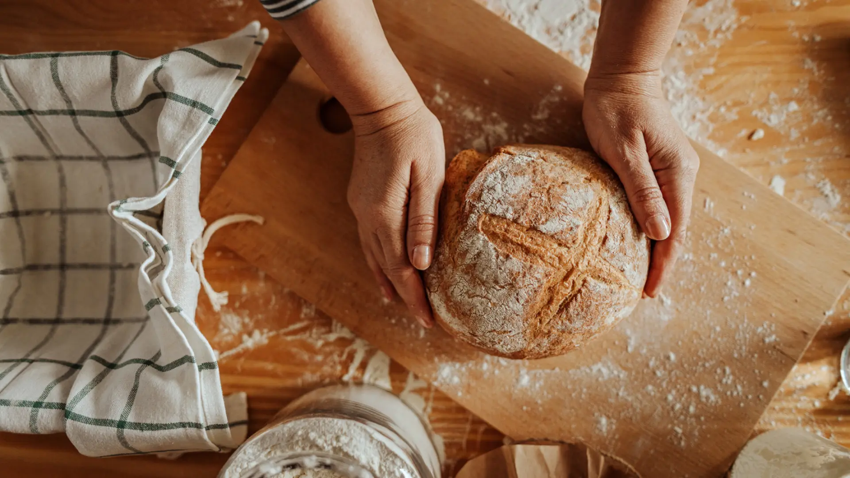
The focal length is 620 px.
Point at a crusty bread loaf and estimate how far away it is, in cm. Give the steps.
Pixel: (534, 250)
Endpoints: (438, 320), (622, 187)
Size in the image = √((622 − 438)² + (320 − 187)²) = 227 px
Real size ≈ 17.5 cm
Distance from the camera = focal length × real size ÷ size in the image = 620 × 17.5 ÷ 227 = 47.8 cm
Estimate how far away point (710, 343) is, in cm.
56.6
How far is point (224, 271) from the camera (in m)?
0.595
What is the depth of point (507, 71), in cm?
56.8
